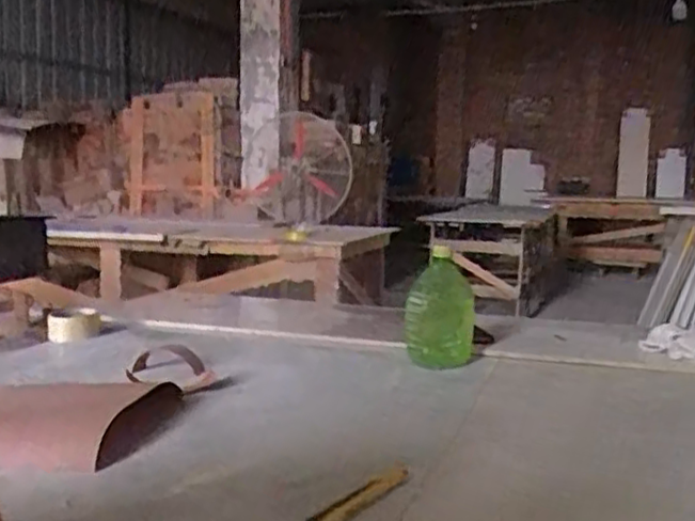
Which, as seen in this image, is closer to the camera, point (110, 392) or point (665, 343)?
point (110, 392)

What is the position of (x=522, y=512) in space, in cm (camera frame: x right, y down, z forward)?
(16.2, 23.4, 67.4)

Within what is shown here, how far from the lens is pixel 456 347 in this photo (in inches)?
45.06

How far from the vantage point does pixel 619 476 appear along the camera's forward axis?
0.751 m

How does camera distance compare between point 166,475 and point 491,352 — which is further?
point 491,352

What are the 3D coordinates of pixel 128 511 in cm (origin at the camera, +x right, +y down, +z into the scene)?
(-18.6, 21.5, 63.7)

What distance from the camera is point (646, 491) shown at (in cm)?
70.7

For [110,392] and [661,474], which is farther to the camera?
[110,392]

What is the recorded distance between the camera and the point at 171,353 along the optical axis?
108.9cm

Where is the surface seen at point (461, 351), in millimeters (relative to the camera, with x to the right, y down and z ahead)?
(180, 144, 1148)

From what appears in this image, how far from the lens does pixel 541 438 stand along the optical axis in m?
0.843

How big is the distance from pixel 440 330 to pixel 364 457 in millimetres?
392

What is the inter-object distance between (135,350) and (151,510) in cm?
57.4

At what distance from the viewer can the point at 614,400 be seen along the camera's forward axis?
98.7cm

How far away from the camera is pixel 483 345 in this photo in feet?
4.058

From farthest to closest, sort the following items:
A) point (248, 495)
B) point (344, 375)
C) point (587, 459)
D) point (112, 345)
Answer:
point (112, 345), point (344, 375), point (587, 459), point (248, 495)

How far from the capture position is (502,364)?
114.3 cm

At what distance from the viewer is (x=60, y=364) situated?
1.228 m

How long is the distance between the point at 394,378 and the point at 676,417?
387mm

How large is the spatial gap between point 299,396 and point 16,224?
1.231 meters

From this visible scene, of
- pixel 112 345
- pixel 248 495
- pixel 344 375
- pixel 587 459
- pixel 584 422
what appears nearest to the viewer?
pixel 248 495

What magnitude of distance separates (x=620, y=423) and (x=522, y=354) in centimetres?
31.9

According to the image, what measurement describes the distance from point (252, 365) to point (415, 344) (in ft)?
0.830
